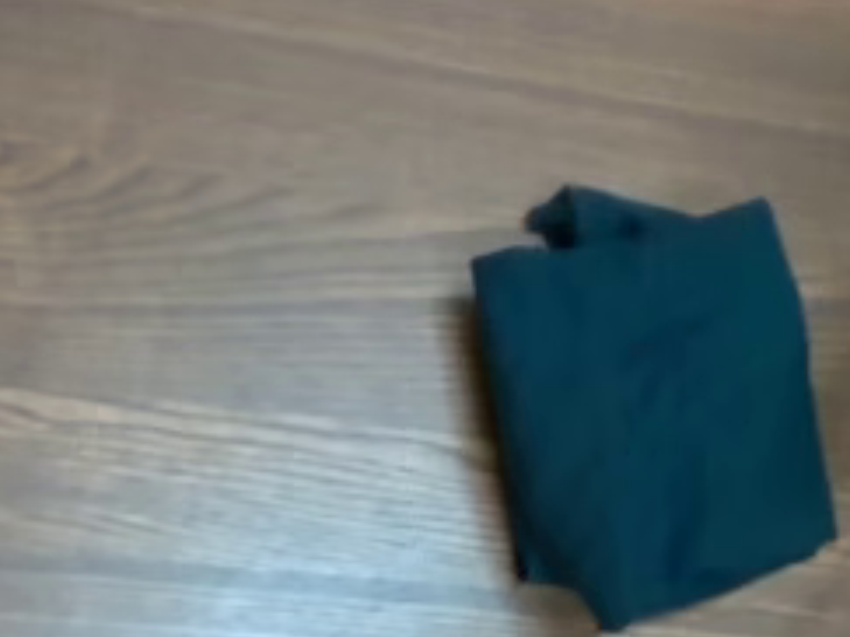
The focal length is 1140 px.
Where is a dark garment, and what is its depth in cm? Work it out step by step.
Location: (641, 320)
Opposite edges: (620, 200), (689, 604)
Size in pixels = sqrt((689 - 620)**2 + (604 - 200)**2) = 410 px
Actual size ~ 20.2 cm
Distance = focal length * actual size / size in pixels = 1140 * 20.2 / 410 = 56.2 cm
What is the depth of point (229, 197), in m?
0.555
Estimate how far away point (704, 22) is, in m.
0.677
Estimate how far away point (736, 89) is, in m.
0.665
